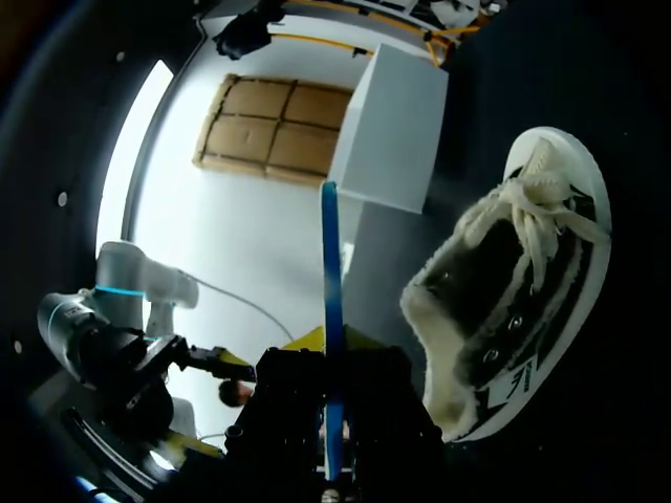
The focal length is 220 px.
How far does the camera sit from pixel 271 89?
4.225 ft

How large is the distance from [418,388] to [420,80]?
1.565ft

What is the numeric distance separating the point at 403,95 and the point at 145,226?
205.8cm

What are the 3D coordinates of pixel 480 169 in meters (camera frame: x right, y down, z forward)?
(0.174, -0.095, 0.211)

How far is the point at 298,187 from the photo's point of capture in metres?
1.51

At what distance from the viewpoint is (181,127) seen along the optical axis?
52.40 inches

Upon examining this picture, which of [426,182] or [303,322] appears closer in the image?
[426,182]

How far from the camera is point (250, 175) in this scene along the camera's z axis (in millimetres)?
1420

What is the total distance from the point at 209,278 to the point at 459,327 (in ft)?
5.77

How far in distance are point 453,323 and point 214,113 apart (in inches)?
71.99

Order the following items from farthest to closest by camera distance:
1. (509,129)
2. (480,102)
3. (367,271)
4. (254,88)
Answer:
(254,88), (367,271), (480,102), (509,129)

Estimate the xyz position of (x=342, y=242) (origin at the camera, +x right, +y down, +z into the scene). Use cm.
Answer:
(5.1, -4.3, 158.9)

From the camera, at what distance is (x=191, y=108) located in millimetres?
1319

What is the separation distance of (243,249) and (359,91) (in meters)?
1.34

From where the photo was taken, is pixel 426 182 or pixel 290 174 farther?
pixel 290 174

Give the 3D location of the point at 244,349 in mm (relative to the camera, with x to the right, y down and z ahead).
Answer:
(-749, 838, 1599)

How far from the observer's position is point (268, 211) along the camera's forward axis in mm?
1505

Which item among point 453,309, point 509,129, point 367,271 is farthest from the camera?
point 367,271

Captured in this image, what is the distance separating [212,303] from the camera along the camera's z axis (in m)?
1.53

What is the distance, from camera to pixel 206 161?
1302mm

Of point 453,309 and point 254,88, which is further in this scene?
point 254,88

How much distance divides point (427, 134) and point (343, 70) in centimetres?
166.3

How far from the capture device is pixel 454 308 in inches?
3.71
